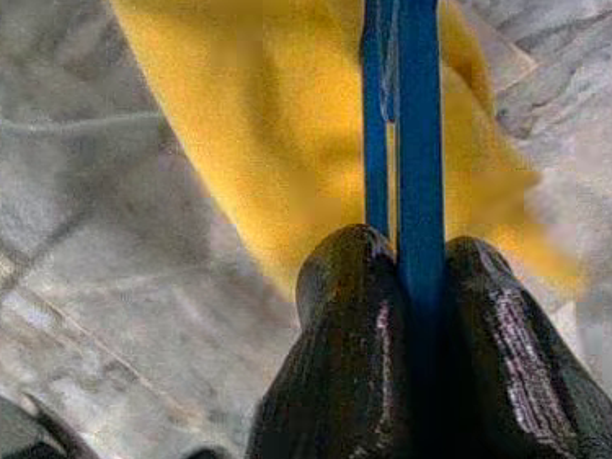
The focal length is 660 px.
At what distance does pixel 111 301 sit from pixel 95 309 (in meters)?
0.023

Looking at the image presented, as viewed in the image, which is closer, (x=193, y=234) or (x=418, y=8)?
(x=418, y=8)

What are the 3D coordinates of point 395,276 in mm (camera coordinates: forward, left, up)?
(78, -11, -6)

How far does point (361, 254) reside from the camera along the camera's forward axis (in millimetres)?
80

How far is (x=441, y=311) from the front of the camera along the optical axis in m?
0.077

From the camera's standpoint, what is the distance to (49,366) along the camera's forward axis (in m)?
0.869

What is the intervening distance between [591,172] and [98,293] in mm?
669

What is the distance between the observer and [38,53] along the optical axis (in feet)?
3.770

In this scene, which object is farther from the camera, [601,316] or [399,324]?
[601,316]

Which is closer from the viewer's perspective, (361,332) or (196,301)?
(361,332)

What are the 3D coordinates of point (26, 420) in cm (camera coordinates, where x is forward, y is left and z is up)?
(46.6, 18.9, -13.1)

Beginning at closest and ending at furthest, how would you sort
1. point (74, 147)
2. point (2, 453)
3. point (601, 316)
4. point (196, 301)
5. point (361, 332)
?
point (361, 332) → point (2, 453) → point (601, 316) → point (196, 301) → point (74, 147)

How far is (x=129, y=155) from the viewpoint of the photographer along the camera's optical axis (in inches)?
39.44

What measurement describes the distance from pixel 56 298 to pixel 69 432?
45.2cm

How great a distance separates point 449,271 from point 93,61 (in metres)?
1.129

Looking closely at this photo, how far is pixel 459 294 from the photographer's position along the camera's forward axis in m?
0.073

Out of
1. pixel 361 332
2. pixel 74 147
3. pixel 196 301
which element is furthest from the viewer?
pixel 74 147

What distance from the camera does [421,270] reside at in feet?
0.254

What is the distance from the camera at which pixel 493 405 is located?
6.1 cm

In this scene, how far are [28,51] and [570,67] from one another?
87.4 cm

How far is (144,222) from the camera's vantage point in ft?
3.088

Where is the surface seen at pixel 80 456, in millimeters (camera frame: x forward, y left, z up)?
(494, 163, -166)

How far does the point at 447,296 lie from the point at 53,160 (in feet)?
3.399
